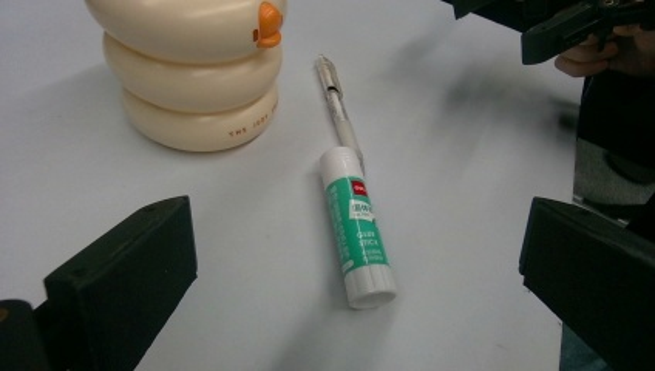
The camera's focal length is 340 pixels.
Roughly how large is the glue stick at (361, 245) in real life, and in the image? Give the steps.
Real span ≈ 9.8 cm
Edges: (341, 148), (374, 306)
Span in pixels = √((374 - 341)² + (306 - 148)²) = 161 px
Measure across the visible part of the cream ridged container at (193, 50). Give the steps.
Real span ≈ 8.9 cm
Edges: (116, 75), (277, 75)
Span in pixels = 277 - 116 = 161 px
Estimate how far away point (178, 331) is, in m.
0.159
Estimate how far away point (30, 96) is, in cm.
22.8
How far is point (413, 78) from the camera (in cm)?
33.3
